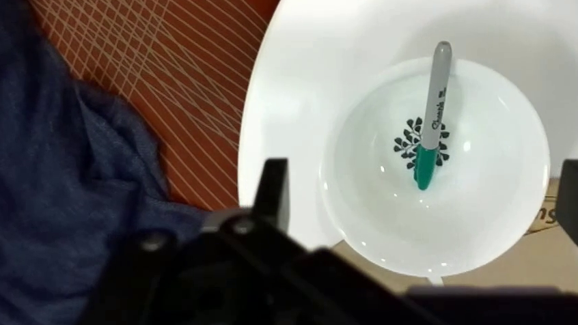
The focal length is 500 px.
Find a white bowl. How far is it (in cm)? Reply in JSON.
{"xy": [431, 232], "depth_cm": 35.9}
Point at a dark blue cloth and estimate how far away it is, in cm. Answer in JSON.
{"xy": [24, 175], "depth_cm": 63.5}
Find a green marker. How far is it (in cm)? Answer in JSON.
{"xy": [441, 69], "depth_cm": 29.7}
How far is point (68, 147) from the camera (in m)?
0.633
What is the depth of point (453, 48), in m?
0.367
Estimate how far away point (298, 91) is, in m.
0.381
